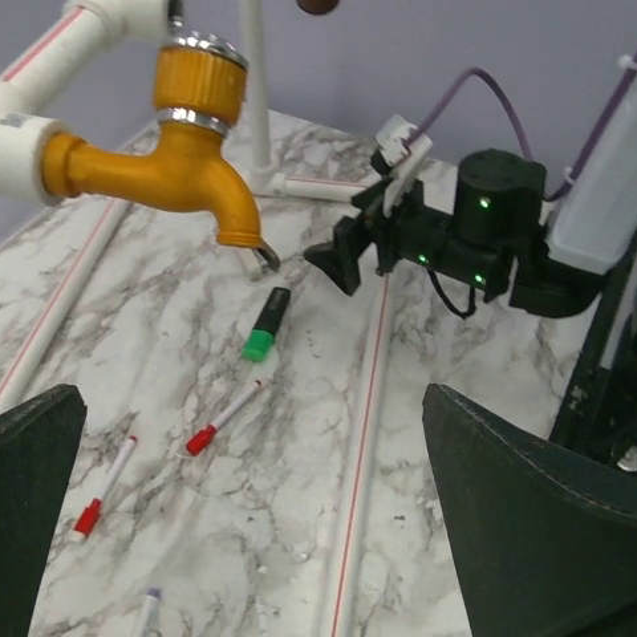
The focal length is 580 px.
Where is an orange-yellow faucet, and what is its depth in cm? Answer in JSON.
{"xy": [181, 179], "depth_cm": 23.7}
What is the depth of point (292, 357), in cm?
64.0
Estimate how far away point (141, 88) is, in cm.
90.4
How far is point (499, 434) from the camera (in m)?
0.106
